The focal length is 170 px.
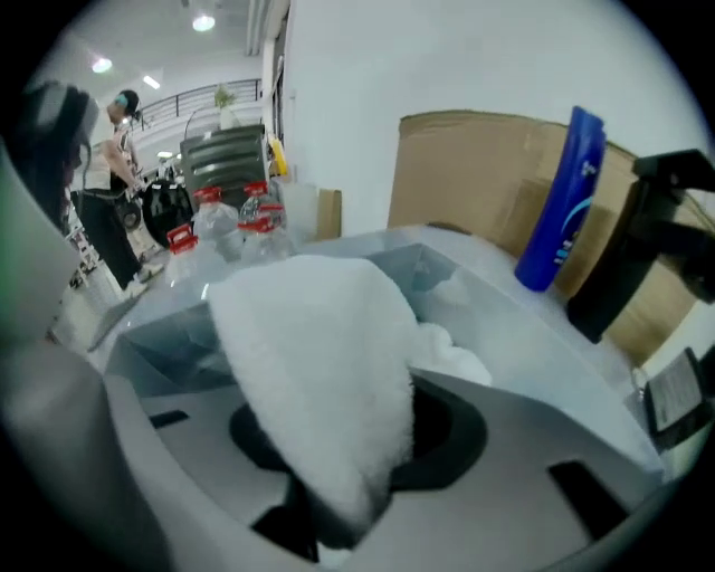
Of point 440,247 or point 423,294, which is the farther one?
point 423,294

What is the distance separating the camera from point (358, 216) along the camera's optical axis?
628 mm

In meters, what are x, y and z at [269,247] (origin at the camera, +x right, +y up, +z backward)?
(-0.321, 0.129, -0.574)

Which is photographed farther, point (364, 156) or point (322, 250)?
point (364, 156)

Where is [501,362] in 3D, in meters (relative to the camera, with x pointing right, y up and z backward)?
(0.152, -0.085, -0.135)

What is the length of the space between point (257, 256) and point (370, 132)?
0.579 meters

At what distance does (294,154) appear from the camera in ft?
3.912

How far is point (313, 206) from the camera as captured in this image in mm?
849

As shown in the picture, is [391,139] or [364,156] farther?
[364,156]

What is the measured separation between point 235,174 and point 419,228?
104.4cm

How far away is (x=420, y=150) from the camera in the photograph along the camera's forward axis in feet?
0.952

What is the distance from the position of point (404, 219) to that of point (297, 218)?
663mm

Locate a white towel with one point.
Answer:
[318, 370]

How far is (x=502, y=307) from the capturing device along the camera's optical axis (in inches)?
5.11

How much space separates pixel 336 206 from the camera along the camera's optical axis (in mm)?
728

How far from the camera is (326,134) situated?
645 millimetres

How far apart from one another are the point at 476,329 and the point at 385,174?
452 mm

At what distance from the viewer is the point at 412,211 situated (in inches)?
14.52
